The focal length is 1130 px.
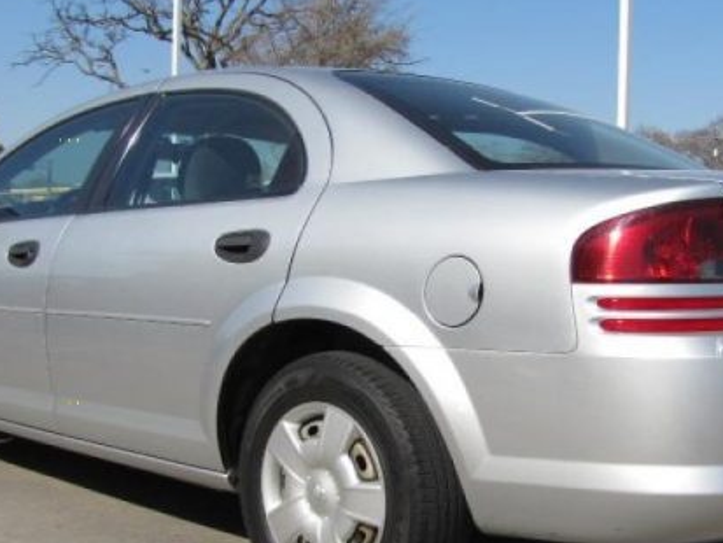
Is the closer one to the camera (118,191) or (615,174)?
(615,174)

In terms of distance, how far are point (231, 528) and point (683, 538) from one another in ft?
6.40

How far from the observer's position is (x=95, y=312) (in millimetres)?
3883

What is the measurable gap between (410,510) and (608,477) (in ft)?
1.74

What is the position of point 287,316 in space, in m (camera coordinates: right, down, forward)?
(-0.21, 0.13, 3.21)

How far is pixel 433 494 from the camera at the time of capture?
2.88 metres

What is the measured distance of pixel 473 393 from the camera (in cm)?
281

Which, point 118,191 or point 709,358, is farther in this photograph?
point 118,191

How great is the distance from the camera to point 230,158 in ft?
12.3

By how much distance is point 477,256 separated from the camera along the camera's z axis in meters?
2.83

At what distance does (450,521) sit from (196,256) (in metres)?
1.21

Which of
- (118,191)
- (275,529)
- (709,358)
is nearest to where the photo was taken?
(709,358)

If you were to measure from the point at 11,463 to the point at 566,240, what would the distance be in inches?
130

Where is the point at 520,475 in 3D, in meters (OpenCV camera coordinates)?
(0.39, 0.50, 2.74)

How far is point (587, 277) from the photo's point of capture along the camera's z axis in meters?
2.65

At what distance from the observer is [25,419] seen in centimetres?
430

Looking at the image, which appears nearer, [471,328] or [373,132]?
[471,328]

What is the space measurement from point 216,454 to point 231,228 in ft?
2.29

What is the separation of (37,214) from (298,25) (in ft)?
73.0

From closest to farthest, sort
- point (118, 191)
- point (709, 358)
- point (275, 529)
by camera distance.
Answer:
point (709, 358) < point (275, 529) < point (118, 191)

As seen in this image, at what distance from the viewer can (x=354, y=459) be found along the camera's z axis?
3067mm

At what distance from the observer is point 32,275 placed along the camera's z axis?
4210 millimetres

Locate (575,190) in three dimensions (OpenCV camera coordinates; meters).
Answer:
(0.53, -0.20, 2.78)
